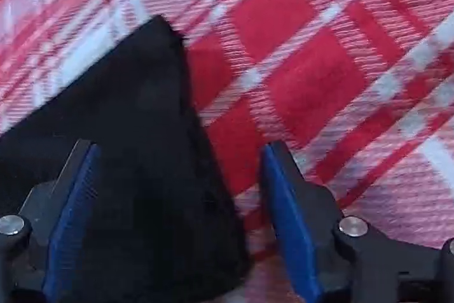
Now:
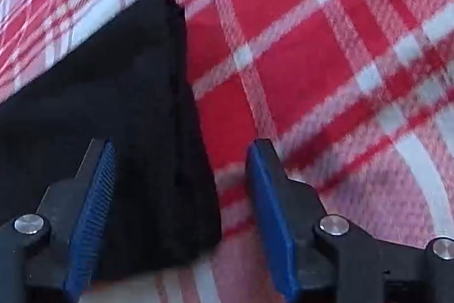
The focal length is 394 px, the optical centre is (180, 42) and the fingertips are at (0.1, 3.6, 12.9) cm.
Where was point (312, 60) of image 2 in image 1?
[325, 74]
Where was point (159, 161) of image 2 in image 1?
[173, 189]
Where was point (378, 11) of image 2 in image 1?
[387, 22]
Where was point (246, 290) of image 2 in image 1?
out of view
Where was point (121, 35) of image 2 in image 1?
[124, 65]
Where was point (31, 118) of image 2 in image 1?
[27, 157]
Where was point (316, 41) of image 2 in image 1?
[327, 57]
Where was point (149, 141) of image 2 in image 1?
[159, 169]
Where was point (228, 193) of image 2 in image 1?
[252, 218]
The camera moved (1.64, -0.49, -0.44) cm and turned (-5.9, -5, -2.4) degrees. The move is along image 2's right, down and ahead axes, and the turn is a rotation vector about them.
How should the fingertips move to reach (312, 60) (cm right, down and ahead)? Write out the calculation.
Same point in image 1: (325, 74)
Lens distortion: small
With the camera's turn undone = (325, 74) rotated by (5.9, 5, 2.4) degrees = (364, 41)
Disparity in x = 364 − 312 = 52 px
Pixels from centre = 364 − 180 = 184 px
Depth = (focal length × move right − pixels from centre × move ahead) ÷ disparity = (394 × 1.64 − 184 × (-0.44)) ÷ 52 = (646.16 − (-80.96)) ÷ 52 = 727.12 ÷ 52 = 14.0 cm
Right of the camera ≈ 4.9 cm
Down from the camera ≈ 0.6 cm
Offset = (right, down, depth) − fingertips = (4.9, 0.6, 14.0) − (0.1, 3.6, 12.9) = (4.8, -3.0, 1.1) cm
Between the fingers? no
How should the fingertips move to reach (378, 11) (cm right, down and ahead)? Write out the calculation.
Same point in image 1: (387, 22)
Lens distortion: large, but it mostly cancels out here
With the camera's turn undone = (387, 22) rotated by (5.9, 5, 2.4) degrees = (437, -11)
Disparity in x = 437 − 378 = 59 px
Pixels from centre = 437 − 180 = 257 px
Depth = (focal length × move right − pixels from centre × move ahead) ÷ disparity = (394 × 1.64 − 257 × (-0.44)) ÷ 59 = (646.16 − (-113.08)) ÷ 59 = 759.24 ÷ 59 = 12.9 cm
Right of the camera ≈ 7.1 cm
Down from the camera ≈ -1.1 cm
Offset = (right, down, depth) − fingertips = (7.1, -1.1, 12.9) − (0.1, 3.6, 12.9) = (7.0, -4.7, 0.0) cm
Between the fingers? no
